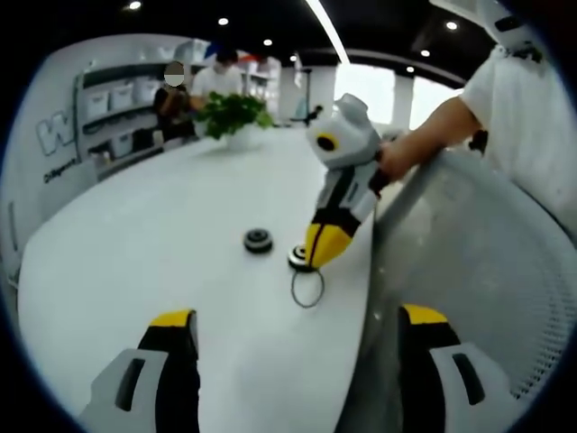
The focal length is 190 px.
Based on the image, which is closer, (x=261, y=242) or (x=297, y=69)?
(x=261, y=242)

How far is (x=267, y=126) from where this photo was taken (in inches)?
33.19

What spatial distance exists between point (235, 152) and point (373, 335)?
0.838 m

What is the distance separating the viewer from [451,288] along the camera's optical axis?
13.5 cm

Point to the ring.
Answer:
(307,286)

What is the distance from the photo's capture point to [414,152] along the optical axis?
0.235m

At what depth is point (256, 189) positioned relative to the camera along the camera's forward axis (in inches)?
17.96

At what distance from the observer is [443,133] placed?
0.688ft

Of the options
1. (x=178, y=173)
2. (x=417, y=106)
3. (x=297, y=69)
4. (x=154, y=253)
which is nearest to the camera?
(x=154, y=253)

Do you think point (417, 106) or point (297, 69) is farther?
point (417, 106)

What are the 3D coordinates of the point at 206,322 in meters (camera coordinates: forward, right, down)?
(0.172, -0.094, 0.108)

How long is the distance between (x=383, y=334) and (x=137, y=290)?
1.052ft

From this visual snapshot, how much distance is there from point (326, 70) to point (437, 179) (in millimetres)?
5474

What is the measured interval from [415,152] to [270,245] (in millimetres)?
260

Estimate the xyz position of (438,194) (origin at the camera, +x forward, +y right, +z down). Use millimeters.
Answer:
(217, 208, -40)

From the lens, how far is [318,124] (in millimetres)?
193

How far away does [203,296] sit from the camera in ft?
0.656

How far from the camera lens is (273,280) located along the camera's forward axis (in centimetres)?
23.1
